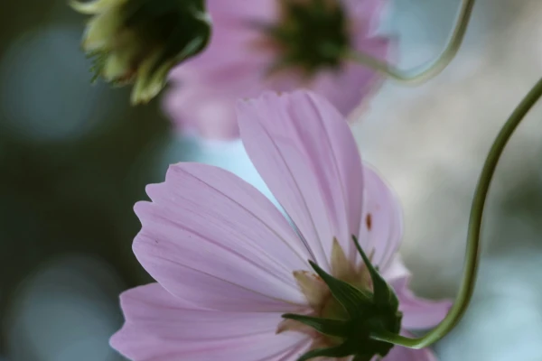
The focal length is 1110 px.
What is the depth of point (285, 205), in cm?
17.6
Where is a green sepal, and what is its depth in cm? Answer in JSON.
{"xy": [378, 282], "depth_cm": 18.1}
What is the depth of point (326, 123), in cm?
17.6
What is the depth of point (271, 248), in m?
0.176
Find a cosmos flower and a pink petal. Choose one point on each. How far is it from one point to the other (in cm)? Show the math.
Cosmos flower: at (263, 283), depth ≈ 17.8 cm
Pink petal: at (195, 347), depth ≈ 17.5 cm
Offset in the image plane ≈ 1.4 cm
Depth offset = 17.8 − 17.5 = 0.3 cm
Straight-line distance = √(offset in the image plane² + depth offset²) = √(1.4² + 0.3²) = 1.4 cm
